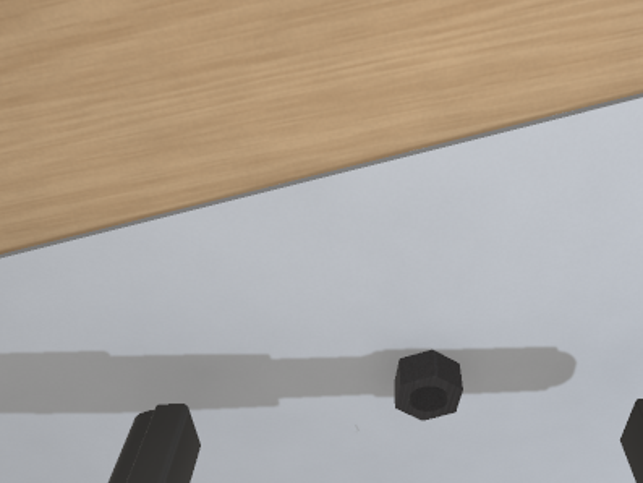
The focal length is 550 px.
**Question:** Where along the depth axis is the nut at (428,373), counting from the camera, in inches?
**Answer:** It's 5.4 in away.

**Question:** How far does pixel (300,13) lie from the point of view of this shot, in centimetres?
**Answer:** The depth is 9.5 cm.

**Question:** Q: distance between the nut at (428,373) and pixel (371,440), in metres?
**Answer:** Roughly 0.043 m in a straight line.

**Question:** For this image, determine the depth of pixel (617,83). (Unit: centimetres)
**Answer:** Around 9.6 cm.

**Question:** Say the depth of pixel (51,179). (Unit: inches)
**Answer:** Somewhere near 4.8 in.

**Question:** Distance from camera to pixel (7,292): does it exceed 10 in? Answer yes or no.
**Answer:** no

